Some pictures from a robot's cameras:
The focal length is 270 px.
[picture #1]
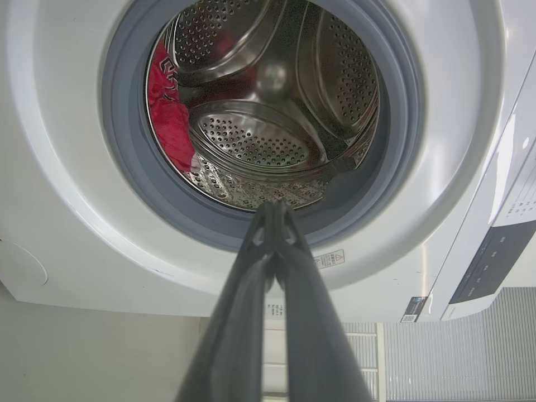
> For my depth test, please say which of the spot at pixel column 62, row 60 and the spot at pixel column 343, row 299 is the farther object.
spot at pixel column 343, row 299
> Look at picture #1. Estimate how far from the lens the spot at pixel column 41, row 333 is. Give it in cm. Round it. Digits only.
59
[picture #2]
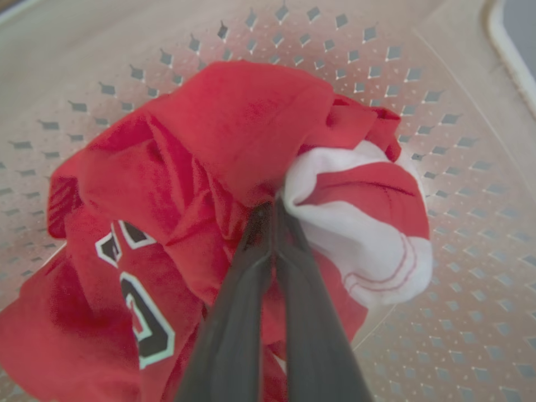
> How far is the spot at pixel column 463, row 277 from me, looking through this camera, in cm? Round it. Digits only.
17
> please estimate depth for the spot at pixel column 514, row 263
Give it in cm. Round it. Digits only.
14
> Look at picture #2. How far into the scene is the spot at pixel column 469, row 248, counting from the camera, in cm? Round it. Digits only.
16
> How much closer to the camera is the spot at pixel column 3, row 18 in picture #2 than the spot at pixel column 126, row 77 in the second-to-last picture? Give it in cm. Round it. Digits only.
16
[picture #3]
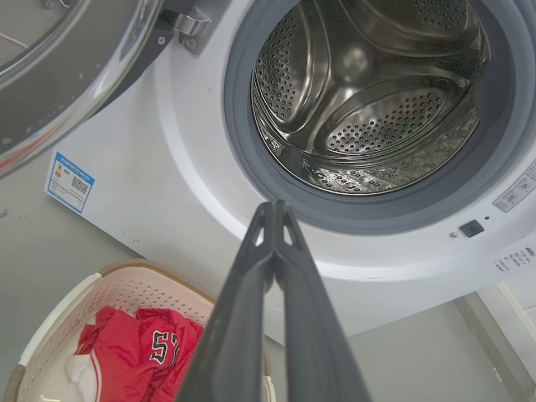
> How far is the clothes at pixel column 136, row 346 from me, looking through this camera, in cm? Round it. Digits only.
40
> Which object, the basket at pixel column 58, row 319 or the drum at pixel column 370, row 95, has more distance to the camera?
drum
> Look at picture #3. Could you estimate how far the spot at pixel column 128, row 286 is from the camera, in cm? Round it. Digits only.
43
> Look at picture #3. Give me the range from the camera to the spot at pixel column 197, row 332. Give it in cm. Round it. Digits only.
45
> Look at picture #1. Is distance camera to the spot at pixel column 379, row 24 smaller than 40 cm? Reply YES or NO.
YES.
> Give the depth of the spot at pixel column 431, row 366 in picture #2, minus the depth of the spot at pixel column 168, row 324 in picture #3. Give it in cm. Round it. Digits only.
-29
